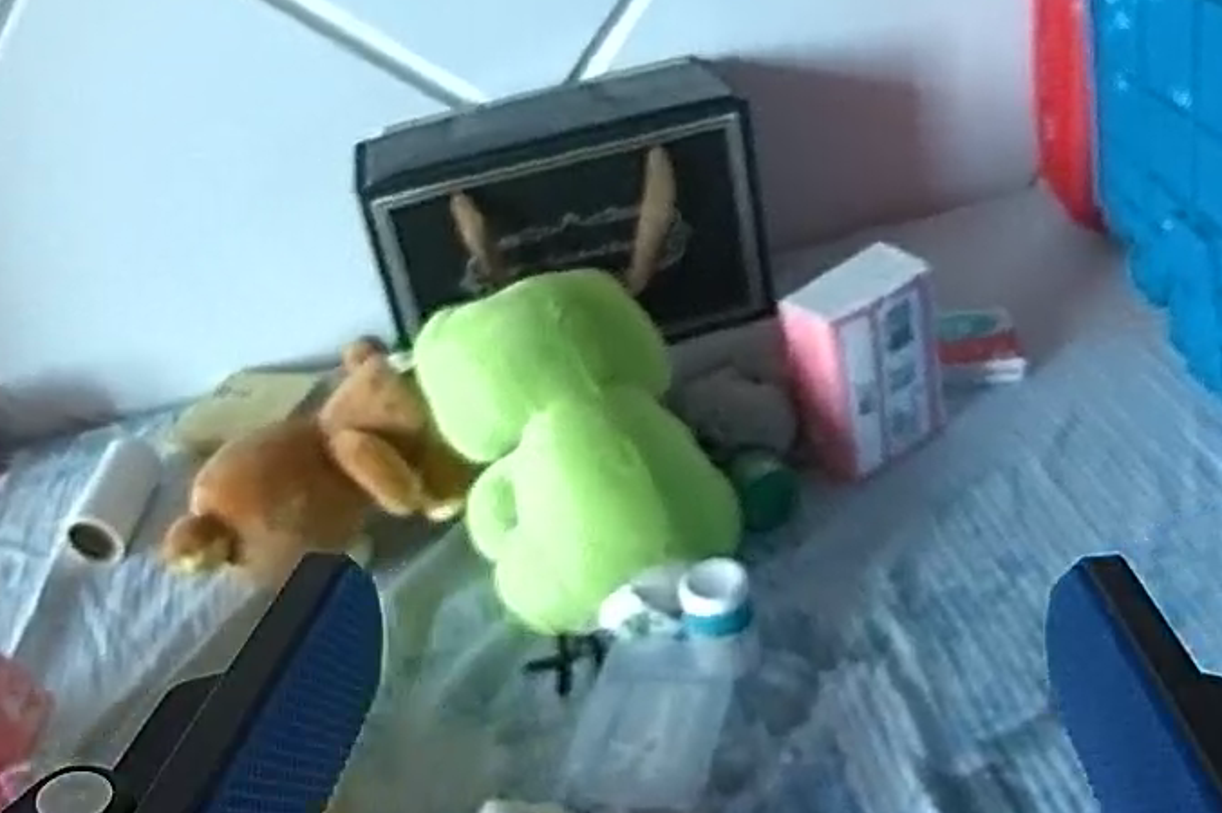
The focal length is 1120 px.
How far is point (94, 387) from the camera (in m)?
0.851
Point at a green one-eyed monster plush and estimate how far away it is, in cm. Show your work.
Location: (543, 378)
Edge pixels: (469, 491), (663, 401)
Apparent span = √((663 − 469)² + (491 − 401)²) = 214 px
True span ≈ 11.9 cm
Depth = focal length × true span ÷ apparent span = 1120 × 11.9 ÷ 214 = 62.3 cm
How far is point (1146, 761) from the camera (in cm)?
8.8
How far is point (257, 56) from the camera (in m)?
0.790
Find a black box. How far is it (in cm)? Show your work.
Location: (613, 174)
Edge pixels: (378, 263), (758, 183)
Apparent span = √((758 − 378)² + (263 − 183)²) = 388 px
True span ≈ 27.6 cm
Depth = focal length × true span ÷ apparent span = 1120 × 27.6 ÷ 388 = 79.7 cm
